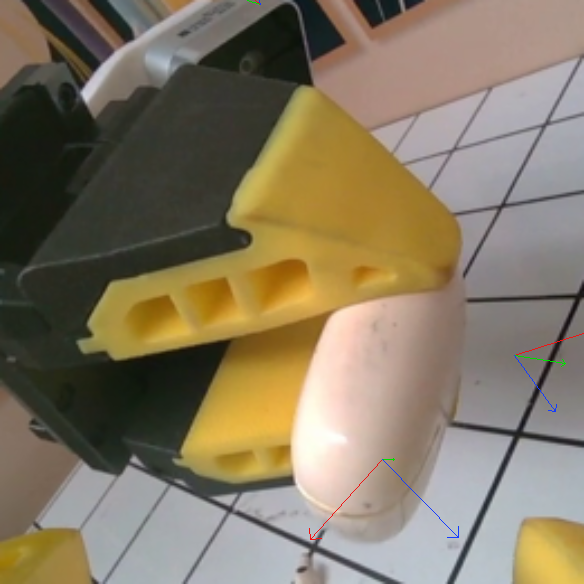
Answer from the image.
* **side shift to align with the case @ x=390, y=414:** Right by 14 millimetres
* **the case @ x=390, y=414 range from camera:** 96 millimetres
